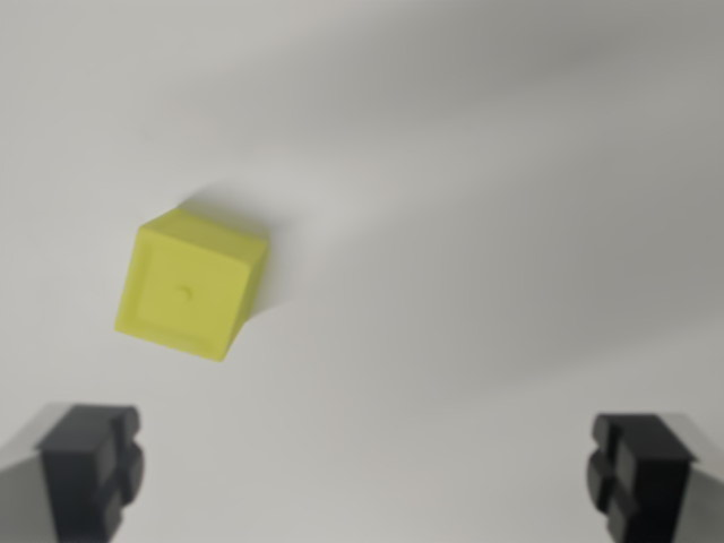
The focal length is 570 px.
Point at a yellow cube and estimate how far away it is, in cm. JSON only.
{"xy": [195, 272], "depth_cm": 27.3}
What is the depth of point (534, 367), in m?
0.34
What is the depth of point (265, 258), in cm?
32.2
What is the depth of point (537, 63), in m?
0.30
